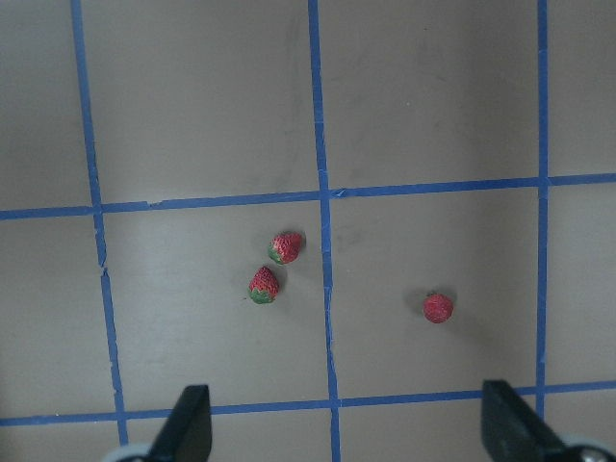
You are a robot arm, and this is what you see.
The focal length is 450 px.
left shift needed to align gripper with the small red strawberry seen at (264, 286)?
Yes

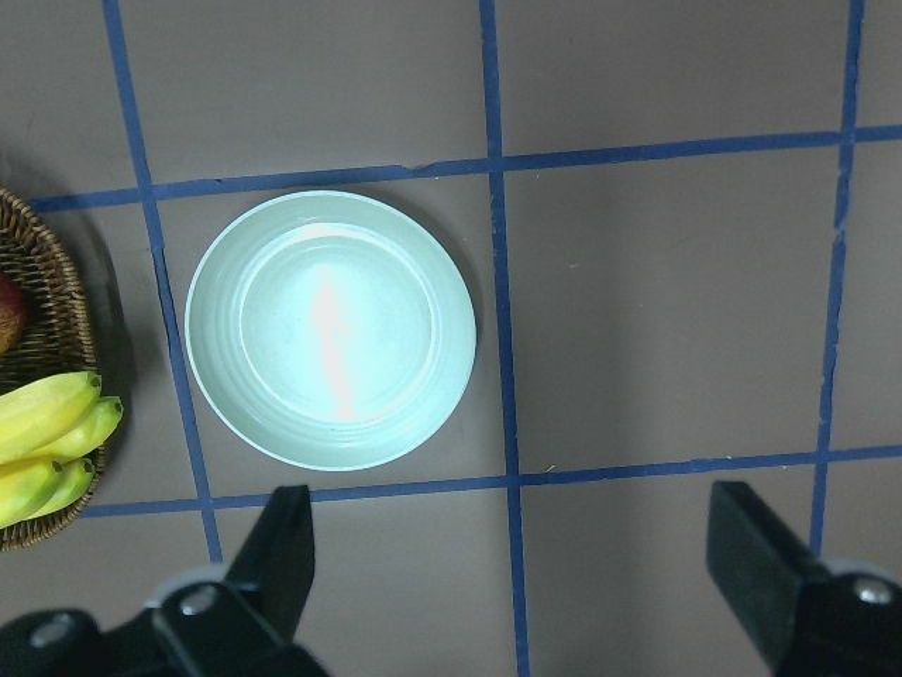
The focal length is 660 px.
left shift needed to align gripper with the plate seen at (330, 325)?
Yes

